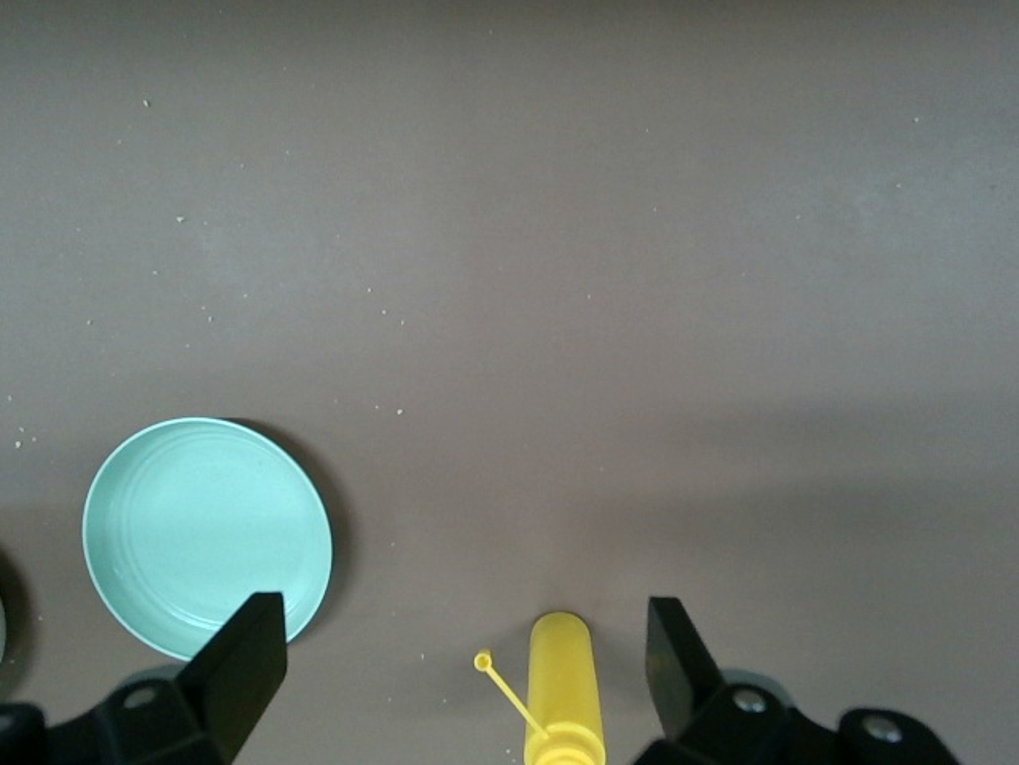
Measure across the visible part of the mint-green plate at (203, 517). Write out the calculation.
Physical size ≈ 19.7 cm
Edge pixels: (87, 558), (324, 510)
Size in pixels = √((324 - 87)² + (558 - 510)²) = 242 px
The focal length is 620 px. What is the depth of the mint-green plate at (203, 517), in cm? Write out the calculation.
Distance from the camera = focal length × physical size / size in pixels = 620 × 19.7 / 242 = 50.5 cm
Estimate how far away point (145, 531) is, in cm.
49.6
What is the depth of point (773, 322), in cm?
45.2
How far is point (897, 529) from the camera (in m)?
0.46
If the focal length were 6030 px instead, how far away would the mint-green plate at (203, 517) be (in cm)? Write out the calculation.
Distance from the camera = focal length × physical size / size in pixels = 6030 × 19.7 / 242 = 490.9 cm
